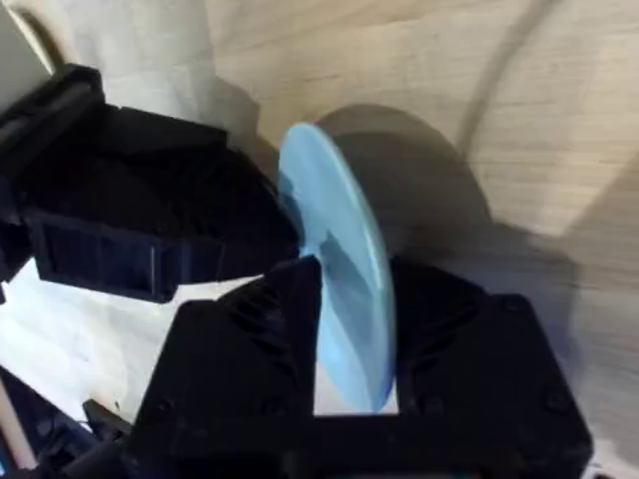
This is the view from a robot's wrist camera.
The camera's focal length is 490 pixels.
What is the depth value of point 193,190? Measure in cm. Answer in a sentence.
Measured from the camera, point 193,190 is 21.2 centimeters away.
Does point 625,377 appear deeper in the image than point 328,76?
No
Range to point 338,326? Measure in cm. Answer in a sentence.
In camera coordinates, point 338,326 has a depth of 19.9 centimeters.
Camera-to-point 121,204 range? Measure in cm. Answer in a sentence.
Point 121,204 has a depth from the camera of 19.0 centimeters.
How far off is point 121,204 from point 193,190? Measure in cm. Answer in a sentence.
The estimated distance from point 121,204 to point 193,190 is 3.2 centimeters.
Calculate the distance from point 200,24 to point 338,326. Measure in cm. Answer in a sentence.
The actual distance between point 200,24 and point 338,326 is close to 15.7 centimeters.
